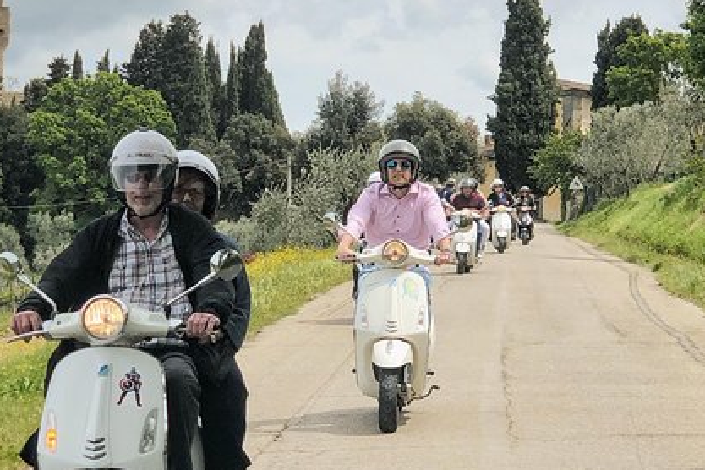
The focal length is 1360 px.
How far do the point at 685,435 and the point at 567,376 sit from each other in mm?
3285

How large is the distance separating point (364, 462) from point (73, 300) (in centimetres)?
334

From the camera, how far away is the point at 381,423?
32.0 feet

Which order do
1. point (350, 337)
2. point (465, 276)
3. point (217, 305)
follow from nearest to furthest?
point (217, 305) → point (350, 337) → point (465, 276)

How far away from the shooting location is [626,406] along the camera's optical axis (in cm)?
1091

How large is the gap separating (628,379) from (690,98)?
159 feet

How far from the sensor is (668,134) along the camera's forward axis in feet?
201

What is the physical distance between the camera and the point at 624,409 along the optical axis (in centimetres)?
1074

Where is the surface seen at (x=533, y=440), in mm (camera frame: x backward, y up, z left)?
(-9397, -1423, -1254)

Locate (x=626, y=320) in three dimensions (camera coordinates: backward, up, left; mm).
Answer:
(-18303, -1149, -3687)

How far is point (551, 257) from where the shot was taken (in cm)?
3367

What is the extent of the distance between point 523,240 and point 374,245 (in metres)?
32.4

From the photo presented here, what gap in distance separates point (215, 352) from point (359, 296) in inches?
186

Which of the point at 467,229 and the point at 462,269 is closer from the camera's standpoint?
the point at 467,229

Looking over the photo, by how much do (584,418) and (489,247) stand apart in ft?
94.2

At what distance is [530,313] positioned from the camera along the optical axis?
18914mm

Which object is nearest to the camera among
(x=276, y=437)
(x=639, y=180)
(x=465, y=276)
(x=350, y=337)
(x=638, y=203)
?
(x=276, y=437)

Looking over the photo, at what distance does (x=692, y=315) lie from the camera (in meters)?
19.5

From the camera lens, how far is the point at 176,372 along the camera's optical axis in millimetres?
5299

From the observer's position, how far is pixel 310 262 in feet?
100

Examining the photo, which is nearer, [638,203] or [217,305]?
[217,305]

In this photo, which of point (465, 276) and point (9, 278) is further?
point (465, 276)

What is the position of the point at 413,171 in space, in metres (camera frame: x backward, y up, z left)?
(-10.92, 0.51, -0.49)
